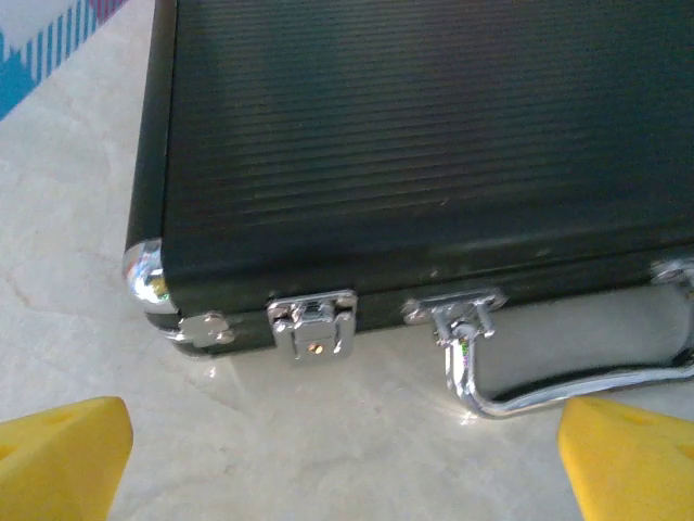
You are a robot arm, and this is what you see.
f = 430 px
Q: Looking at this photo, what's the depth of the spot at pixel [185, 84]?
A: ~0.156 m
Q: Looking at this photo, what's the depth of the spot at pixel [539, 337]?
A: ~0.171 m
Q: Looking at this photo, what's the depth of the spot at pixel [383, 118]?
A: ~0.145 m
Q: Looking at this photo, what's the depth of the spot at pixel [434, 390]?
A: ~0.160 m
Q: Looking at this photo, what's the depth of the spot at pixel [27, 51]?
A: ~0.303 m
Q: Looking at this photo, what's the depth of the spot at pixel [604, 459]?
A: ~0.079 m
